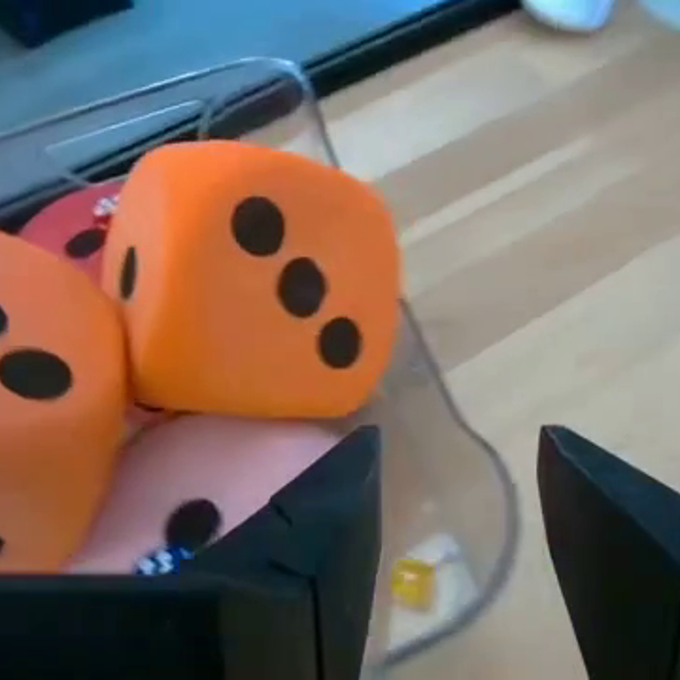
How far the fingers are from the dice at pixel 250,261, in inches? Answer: Roughly 3.9in.
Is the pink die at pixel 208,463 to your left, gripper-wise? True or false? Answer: true
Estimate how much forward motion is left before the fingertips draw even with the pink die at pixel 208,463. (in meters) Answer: About 0.058m.
